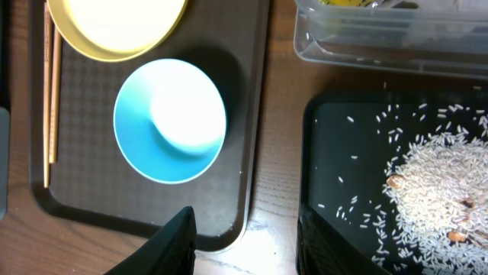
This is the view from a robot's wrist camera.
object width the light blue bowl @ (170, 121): 11.4 cm.
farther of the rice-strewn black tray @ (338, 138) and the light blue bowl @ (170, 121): The light blue bowl.
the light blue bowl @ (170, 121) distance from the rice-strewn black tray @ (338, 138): 18.5 cm.
